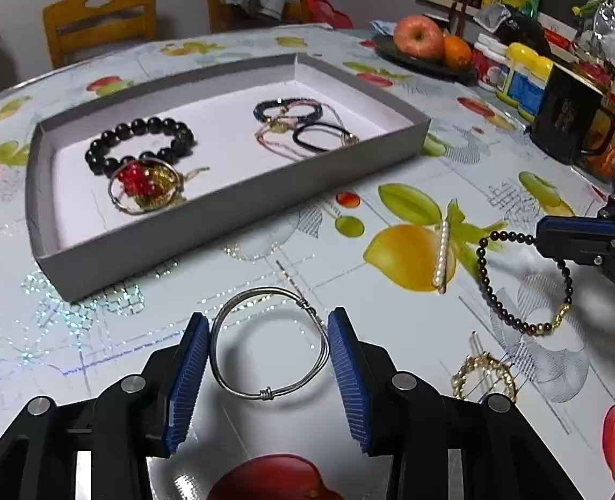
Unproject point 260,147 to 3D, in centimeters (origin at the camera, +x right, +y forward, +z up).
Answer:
(-3.7, 25.4, 8.1)

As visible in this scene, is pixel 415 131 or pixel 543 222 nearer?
pixel 543 222

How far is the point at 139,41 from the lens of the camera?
894 millimetres

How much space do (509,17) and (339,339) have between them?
0.71 meters

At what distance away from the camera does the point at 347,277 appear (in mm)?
180

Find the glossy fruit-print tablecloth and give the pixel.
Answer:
(1, 340)

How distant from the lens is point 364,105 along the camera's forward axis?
30.2 centimetres

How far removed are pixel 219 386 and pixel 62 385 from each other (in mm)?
78

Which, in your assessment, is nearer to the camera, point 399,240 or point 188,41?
point 399,240

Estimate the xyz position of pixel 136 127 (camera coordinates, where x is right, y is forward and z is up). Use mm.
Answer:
(-148, 247, 108)

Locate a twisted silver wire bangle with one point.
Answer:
(270, 346)

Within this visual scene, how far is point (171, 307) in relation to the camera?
15.4cm

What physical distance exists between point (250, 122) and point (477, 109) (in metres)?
0.33

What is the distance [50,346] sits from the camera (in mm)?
125

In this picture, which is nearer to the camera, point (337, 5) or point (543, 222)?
point (543, 222)

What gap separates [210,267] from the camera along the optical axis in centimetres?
17.3

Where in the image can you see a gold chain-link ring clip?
(484, 375)

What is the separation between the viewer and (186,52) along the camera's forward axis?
449mm

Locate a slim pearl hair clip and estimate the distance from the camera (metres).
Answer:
(441, 256), 0.195 metres

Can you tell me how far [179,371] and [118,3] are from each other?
49.28 inches

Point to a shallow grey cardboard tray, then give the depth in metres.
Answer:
[140,255], 0.154 metres

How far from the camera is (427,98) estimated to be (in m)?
0.40
